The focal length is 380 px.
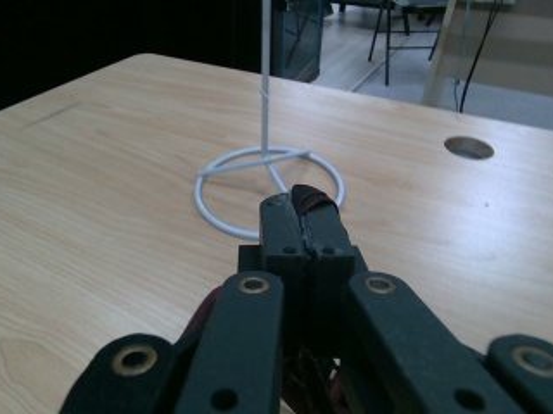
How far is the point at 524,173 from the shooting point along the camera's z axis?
370 mm

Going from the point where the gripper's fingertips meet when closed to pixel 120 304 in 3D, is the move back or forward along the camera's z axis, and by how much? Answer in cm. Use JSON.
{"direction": "forward", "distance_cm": 13.7}

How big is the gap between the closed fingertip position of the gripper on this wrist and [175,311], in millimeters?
165

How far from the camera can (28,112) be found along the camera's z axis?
0.471 metres

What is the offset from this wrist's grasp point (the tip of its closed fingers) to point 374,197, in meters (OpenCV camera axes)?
(0.082, -0.015, 0.227)

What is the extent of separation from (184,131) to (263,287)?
0.388 m

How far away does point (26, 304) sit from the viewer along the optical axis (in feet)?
0.813

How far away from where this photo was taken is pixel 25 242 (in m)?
0.294

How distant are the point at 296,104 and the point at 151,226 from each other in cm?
26.5

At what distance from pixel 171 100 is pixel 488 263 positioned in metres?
0.409

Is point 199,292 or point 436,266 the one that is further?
point 436,266

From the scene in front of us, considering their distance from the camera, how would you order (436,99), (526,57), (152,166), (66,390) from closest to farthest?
(66,390)
(152,166)
(526,57)
(436,99)

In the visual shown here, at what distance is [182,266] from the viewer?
276 mm

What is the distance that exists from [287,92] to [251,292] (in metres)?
0.481

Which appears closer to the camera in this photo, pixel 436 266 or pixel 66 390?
pixel 66 390

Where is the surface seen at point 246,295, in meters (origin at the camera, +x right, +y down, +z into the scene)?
(-0.006, 0.016, 0.068)

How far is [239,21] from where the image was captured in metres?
1.412

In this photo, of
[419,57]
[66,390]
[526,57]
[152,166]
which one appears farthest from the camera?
[419,57]

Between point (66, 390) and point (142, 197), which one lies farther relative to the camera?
point (142, 197)

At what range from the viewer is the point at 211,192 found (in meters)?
0.344

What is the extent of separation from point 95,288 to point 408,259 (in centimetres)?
22.7

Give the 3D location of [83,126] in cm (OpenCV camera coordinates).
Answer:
(-23.3, -9.7, 44.3)

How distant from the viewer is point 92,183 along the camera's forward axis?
354mm

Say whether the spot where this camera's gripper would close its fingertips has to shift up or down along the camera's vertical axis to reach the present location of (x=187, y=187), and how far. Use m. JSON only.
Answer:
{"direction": "up", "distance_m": 0.025}

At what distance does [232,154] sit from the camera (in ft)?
1.267

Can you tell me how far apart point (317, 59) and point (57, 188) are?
6.859ft

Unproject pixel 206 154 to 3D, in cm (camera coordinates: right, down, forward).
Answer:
(-7.4, -5.6, 39.4)
